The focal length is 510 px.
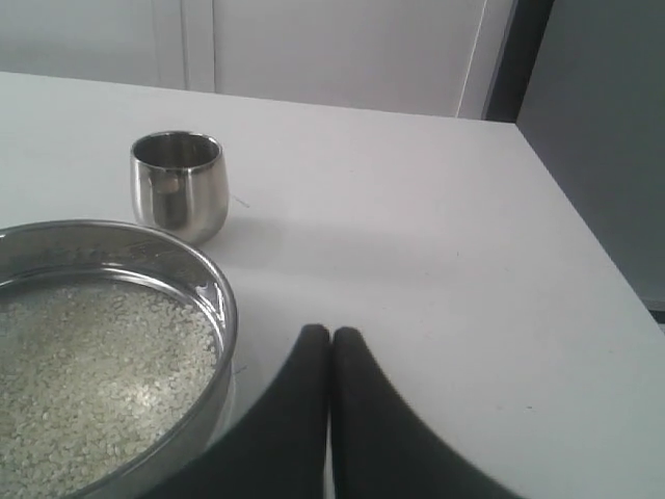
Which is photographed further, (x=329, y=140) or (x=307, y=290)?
(x=329, y=140)

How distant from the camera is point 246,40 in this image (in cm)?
112.6

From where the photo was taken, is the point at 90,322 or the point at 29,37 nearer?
the point at 90,322

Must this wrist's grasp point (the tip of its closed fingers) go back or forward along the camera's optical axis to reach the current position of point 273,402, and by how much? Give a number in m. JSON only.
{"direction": "back", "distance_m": 0.038}

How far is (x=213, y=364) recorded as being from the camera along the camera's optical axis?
1.036ft

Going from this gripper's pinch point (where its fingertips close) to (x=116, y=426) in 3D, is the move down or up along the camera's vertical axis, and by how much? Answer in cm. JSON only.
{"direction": "down", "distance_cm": 7.6}

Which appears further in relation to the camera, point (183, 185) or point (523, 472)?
point (183, 185)

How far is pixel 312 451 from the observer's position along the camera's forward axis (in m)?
0.070

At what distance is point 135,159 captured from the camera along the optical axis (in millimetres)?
378

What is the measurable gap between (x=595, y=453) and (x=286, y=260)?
0.831 feet

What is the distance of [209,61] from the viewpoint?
46.71 inches

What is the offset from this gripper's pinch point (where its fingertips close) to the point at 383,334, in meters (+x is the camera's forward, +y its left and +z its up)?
(0.247, -0.038, -0.044)

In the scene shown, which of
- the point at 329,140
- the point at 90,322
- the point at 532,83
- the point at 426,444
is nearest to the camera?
the point at 426,444

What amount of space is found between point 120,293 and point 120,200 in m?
0.142

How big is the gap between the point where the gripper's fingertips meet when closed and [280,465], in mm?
56

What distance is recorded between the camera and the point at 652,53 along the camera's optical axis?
38.40 inches

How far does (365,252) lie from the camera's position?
450 mm

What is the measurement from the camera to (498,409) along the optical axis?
323 mm

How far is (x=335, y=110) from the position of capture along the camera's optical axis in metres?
0.735

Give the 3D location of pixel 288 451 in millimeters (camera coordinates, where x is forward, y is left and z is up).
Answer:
(69, 6, -30)

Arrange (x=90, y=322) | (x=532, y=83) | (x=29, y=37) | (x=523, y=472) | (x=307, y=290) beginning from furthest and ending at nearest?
(x=29, y=37) > (x=532, y=83) > (x=307, y=290) > (x=90, y=322) > (x=523, y=472)

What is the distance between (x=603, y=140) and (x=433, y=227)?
0.771 metres

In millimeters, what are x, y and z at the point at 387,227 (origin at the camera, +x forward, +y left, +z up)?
(487, -53, 1)

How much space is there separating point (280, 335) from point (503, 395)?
0.499 feet

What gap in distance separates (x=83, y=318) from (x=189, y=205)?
10.7cm

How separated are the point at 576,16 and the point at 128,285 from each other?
940mm

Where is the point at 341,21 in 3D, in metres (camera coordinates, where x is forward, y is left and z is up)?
(1.068, -0.021, 0.430)
